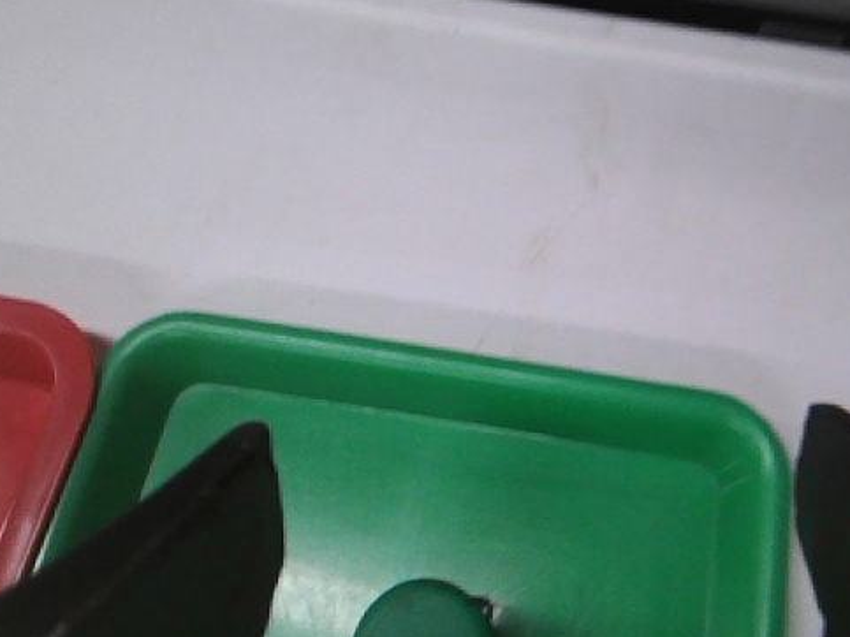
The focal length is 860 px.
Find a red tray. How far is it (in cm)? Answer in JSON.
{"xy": [34, 361], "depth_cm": 32.1}
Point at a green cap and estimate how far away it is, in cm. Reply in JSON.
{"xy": [425, 634], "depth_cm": 23.1}
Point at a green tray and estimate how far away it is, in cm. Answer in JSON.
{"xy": [613, 509], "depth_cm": 31.7}
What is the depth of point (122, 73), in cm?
39.4
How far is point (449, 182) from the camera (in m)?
0.374
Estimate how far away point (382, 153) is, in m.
0.379
